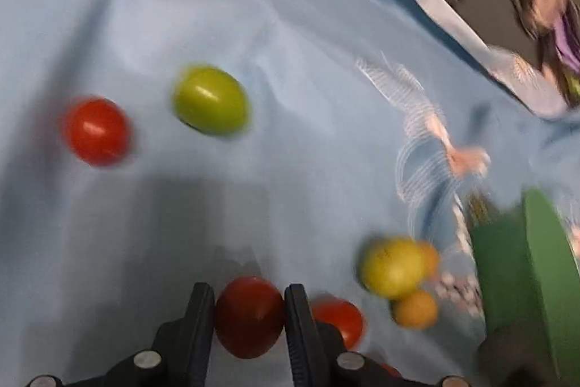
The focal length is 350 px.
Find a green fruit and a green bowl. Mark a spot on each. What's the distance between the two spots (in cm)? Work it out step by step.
Green fruit: at (211, 100), depth ≈ 16.8 cm
Green bowl: at (536, 290), depth ≈ 15.5 cm
Gap across the image ≈ 21.9 cm
Depth gap = 16.8 - 15.5 = 1.3 cm
Distance = √(gap across the image² + depth gap²) = √(21.9² + 1.3²) = 21.9 cm
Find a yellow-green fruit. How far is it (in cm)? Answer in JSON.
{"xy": [391, 266], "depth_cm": 17.8}
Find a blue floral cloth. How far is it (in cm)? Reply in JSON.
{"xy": [25, 234], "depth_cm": 11.3}
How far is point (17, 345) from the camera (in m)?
0.101
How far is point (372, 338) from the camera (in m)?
0.181
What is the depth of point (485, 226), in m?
0.235
